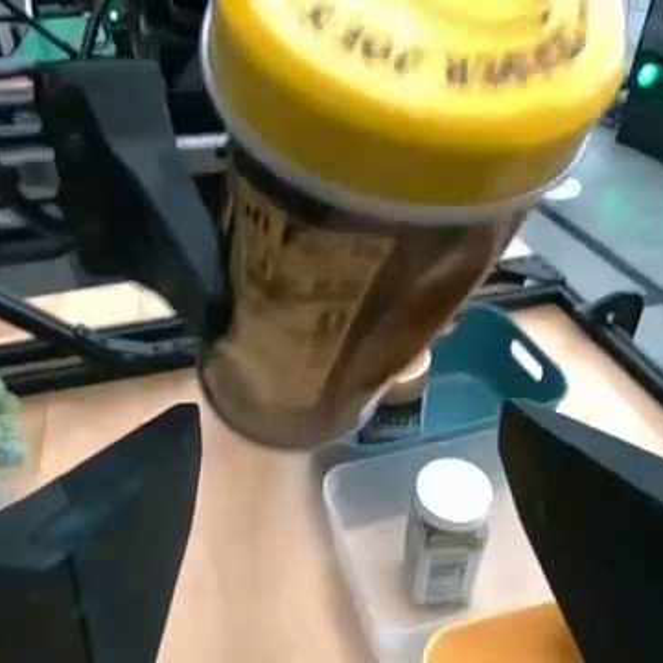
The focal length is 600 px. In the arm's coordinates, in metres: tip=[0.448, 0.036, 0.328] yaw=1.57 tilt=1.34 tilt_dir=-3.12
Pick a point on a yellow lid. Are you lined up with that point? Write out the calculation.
Yellow lid: pixel (411, 83)
Spot straight below the gripper: (346, 435)
Error right in the picture: about 0.006 m
Error up in the picture: about -0.018 m (measured parallel to the ground, though from here the point appears above the landing spot)
Picture right, in the arm's axes = (cos(yaw), sin(yaw)) = (cos(1.57), sin(1.57)) = (0.001, 1.000)
Picture up, in the arm's axes = (-sin(yaw), cos(yaw)) = (-1.000, 0.001)
Move = error right * picture right + error up * picture up = 0.006 * (0.001, 1.000) + (-0.018) * (-1.000, 0.001) = (0.018, 0.006) m
New position = tip + move = (0.448, 0.036) + (0.018, 0.006) = (0.466, 0.042) m
Distance to move = sqrt(0.018^2 + 0.006^2) = 0.019 m
Lined up (within 0.02 m)? 0.019 < 0.02, so yes
